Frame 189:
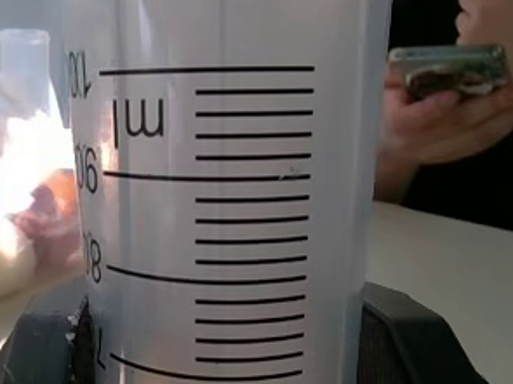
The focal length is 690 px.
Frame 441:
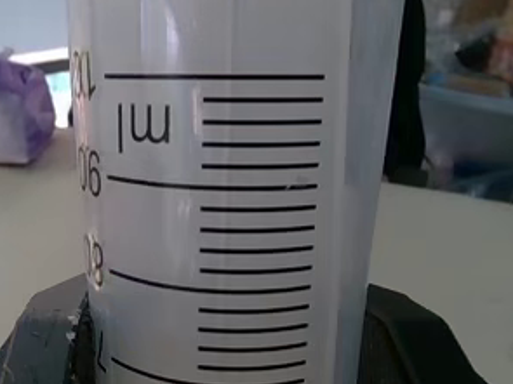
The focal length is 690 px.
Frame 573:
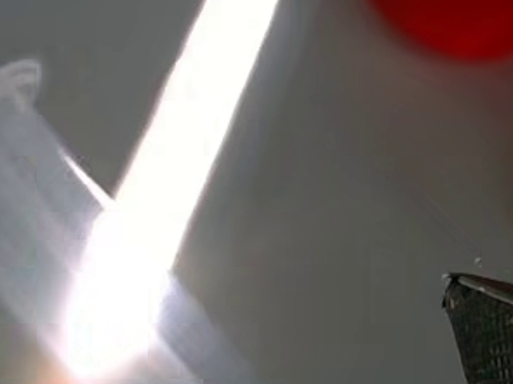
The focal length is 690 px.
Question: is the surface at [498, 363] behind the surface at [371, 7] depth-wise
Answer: no

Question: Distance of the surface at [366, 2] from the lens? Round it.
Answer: 11 in

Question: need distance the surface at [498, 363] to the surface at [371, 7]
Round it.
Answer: 8 in

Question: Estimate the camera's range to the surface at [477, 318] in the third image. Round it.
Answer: 4 in

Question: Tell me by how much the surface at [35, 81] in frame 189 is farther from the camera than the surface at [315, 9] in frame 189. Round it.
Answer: 22 in

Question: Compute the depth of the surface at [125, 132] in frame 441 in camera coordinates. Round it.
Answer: 3 in

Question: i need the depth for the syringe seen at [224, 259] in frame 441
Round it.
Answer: 3 in

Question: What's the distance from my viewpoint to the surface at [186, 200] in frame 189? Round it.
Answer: 3 in

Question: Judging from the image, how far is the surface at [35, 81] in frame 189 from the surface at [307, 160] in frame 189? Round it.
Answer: 24 in

